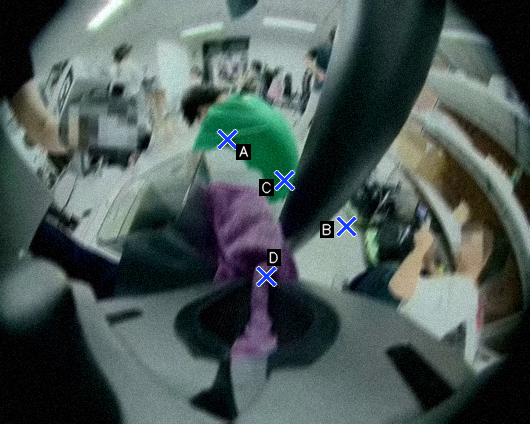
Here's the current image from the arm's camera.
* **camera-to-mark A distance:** 0.495 metres
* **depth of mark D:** 0.098 metres
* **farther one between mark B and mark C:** mark B
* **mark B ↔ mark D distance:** 1.078 metres
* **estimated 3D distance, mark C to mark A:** 0.342 metres
